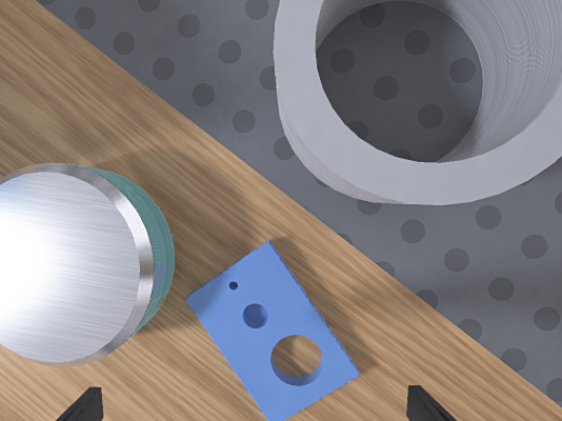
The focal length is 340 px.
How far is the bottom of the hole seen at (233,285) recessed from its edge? about 5 millimeters
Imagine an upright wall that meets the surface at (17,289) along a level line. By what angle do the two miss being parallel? about 90°
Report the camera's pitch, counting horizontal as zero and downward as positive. about 88°
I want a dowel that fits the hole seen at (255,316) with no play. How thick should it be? about 12 millimeters
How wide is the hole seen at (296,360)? about 24 millimeters
